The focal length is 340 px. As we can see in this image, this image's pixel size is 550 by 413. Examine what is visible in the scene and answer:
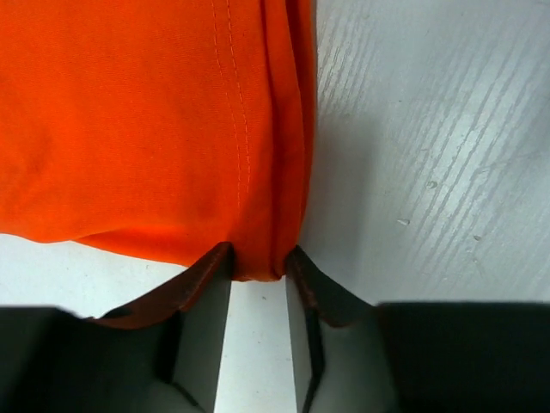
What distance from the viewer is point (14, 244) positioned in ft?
0.694

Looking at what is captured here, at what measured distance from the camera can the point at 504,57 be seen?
0.102 meters

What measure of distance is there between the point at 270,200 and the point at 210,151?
0.107 feet

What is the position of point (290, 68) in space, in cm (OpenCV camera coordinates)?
(0.6, -5.0, 11.7)

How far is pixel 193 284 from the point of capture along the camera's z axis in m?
0.096

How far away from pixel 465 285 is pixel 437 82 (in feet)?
0.260

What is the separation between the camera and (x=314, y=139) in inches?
5.05

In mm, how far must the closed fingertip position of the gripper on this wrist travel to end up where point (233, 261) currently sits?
13

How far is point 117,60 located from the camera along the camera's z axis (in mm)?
133

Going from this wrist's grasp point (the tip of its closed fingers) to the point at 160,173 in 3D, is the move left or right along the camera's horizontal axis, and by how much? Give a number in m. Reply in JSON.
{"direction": "left", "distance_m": 0.044}

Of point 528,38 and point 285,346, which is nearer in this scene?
point 528,38

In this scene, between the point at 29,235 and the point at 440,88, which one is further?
the point at 29,235

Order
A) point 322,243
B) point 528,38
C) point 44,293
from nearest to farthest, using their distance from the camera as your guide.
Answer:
1. point 528,38
2. point 322,243
3. point 44,293

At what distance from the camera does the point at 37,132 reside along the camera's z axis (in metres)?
0.159

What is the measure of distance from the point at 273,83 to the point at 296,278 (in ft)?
0.228

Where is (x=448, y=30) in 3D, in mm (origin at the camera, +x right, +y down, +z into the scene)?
(55, -57, 104)

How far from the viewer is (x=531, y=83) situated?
10.3cm

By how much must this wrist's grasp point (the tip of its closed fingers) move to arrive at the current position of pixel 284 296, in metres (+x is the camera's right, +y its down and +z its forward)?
(0.011, 0.024, 0.013)

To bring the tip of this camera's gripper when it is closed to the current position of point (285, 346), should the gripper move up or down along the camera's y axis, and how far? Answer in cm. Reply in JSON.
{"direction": "down", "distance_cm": 5.3}

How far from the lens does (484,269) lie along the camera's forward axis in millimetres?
129

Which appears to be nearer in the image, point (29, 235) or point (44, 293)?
point (29, 235)

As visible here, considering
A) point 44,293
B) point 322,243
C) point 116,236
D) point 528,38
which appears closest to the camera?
point 528,38

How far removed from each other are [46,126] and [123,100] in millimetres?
47

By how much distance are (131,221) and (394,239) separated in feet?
0.395

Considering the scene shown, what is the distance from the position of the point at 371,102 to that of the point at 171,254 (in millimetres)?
113

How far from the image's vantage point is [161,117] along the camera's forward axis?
5.50 inches

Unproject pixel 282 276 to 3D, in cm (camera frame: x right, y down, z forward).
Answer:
(0.5, 3.0, 15.6)
